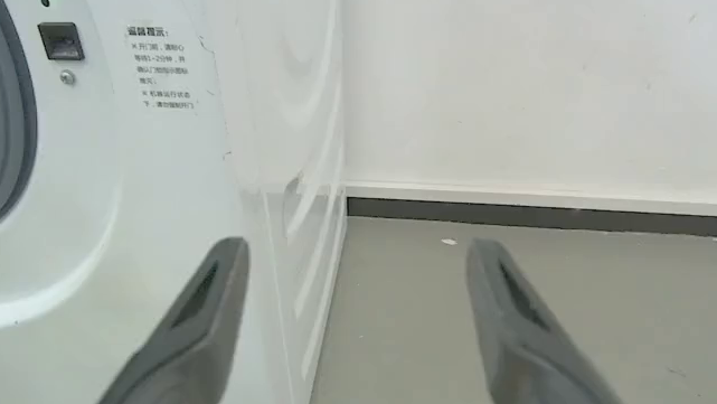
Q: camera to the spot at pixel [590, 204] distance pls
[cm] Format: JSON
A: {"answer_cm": 89.1}
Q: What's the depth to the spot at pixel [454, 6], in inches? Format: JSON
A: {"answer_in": 30.0}
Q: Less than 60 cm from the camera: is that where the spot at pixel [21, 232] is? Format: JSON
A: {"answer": true}
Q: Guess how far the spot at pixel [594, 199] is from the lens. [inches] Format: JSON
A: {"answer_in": 35.1}
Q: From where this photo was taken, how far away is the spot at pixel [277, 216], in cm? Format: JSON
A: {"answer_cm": 45.2}
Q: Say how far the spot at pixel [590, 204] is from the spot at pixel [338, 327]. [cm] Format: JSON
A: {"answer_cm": 45.2}
